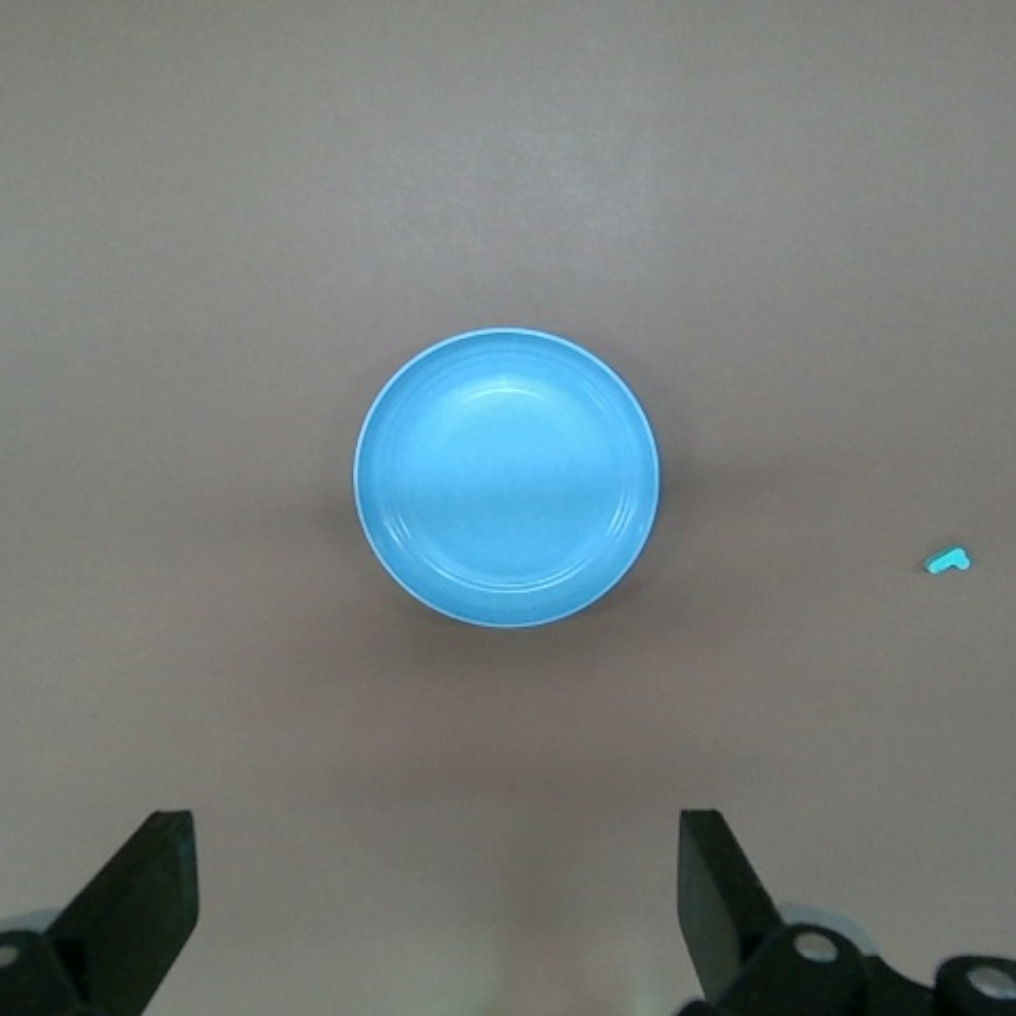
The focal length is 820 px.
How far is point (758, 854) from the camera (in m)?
0.61
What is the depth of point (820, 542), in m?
0.55
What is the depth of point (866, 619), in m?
0.56
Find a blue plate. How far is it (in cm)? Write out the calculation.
Location: (506, 466)
Opposite edges: (354, 477), (657, 477)
Size in pixels = 657 - 354 = 303 px
Real size ~ 19.6 cm
Distance = focal length * real size / size in pixels = 820 * 19.6 / 303 = 53.0 cm
